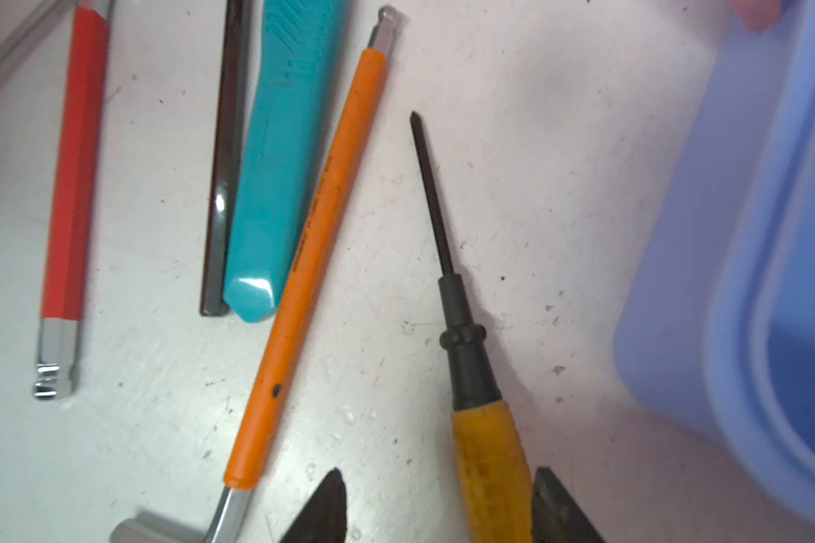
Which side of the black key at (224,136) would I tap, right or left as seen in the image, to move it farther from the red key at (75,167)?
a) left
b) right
a)

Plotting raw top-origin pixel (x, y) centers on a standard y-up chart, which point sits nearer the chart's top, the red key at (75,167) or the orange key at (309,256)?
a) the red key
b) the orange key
b)

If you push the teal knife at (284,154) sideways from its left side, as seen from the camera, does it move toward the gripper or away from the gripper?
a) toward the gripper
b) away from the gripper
a)

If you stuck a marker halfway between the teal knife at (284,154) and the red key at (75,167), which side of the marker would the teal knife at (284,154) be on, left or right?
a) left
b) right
b)

